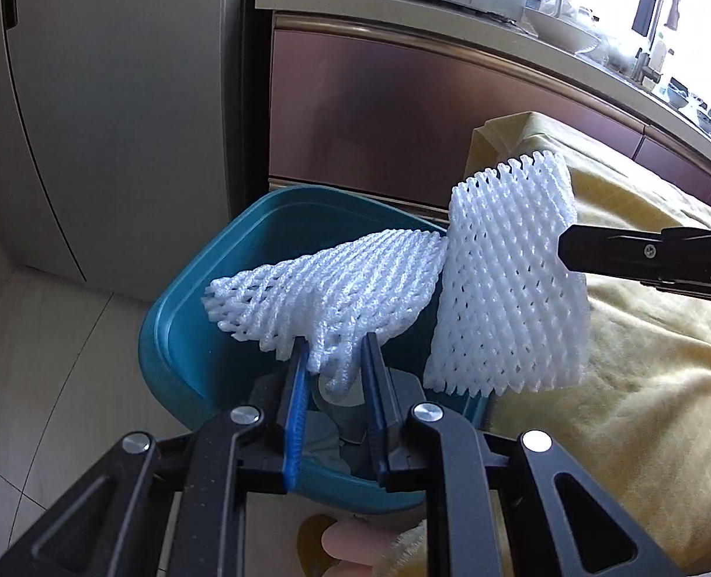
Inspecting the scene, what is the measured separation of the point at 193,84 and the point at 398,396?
0.525m

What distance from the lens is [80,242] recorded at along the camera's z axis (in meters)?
0.701

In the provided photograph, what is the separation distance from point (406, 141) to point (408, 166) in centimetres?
5.0

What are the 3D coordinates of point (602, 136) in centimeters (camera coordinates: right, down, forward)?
(46.4, -26.5, 50.6)

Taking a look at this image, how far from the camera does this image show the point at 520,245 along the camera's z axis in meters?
0.144

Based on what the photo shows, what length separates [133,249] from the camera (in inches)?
27.73

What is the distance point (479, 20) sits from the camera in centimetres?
40.3

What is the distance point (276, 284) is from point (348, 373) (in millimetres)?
60

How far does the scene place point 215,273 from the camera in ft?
0.727

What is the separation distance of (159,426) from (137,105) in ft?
2.256

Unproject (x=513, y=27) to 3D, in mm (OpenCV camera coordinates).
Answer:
(309, -476, 495)

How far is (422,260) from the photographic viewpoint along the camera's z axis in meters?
0.159

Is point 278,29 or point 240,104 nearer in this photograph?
point 278,29

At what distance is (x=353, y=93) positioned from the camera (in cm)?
51.6

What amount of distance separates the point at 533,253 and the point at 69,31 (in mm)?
690

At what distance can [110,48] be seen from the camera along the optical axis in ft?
1.195

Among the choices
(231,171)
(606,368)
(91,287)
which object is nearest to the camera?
(606,368)

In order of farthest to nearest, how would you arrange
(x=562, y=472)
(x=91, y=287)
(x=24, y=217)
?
(x=91, y=287) > (x=24, y=217) > (x=562, y=472)

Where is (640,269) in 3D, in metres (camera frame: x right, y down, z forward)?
(0.109, -0.004, 0.106)

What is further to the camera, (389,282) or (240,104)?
(240,104)

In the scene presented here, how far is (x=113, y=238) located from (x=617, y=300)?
0.873m

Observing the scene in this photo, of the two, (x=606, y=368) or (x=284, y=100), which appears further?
(x=284, y=100)

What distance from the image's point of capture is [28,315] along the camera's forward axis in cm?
77.0
